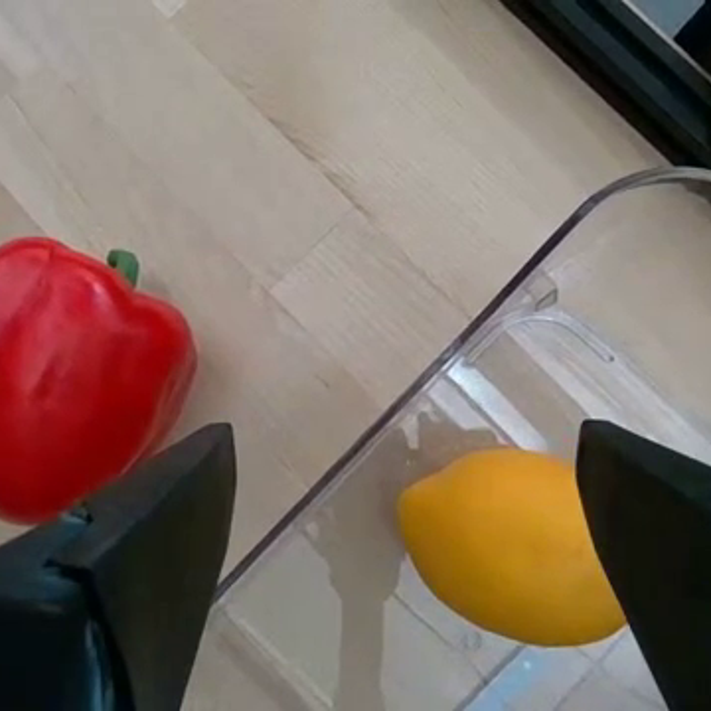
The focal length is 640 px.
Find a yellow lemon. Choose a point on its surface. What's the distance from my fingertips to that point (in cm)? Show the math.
Where the fingertips would meet: pixel (402, 465), depth ≈ 10.9 cm
Yellow lemon: pixel (520, 544), depth ≈ 18.1 cm
Forward = object depth − fingertip depth = 18.1 − 10.9 = 7.2 cm
Right of the fingertips ≈ 4.0 cm
Down from the fingertips ≈ 3.5 cm
Straight-line distance = √(forward² + right² + down²) = √(7.2² + 4.0² + 3.5²) = 8.9 cm
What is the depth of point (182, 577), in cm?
8.3
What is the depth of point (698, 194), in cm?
24.5
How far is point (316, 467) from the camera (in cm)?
23.8
